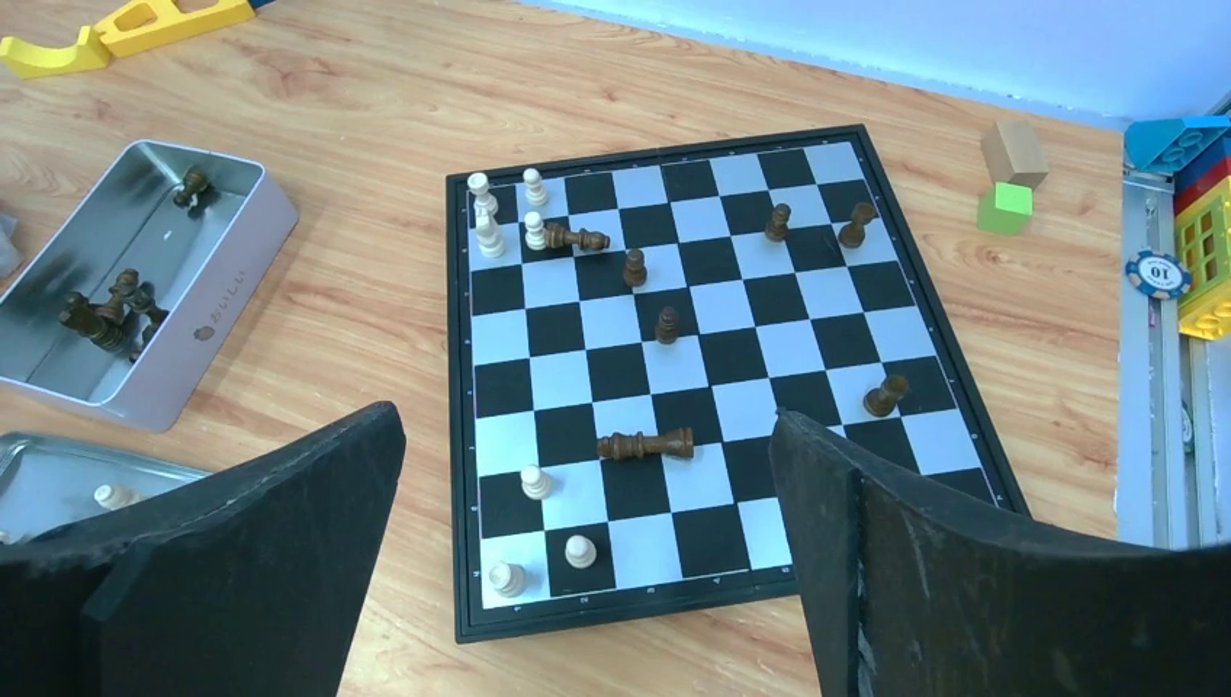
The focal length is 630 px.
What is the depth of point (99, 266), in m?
0.436
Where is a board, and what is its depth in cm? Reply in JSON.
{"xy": [809, 315], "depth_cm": 39.8}
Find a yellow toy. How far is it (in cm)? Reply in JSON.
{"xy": [37, 61], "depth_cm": 54.8}
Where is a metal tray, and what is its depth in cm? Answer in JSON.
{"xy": [52, 468], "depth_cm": 39.0}
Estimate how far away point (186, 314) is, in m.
0.390
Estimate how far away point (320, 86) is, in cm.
54.0
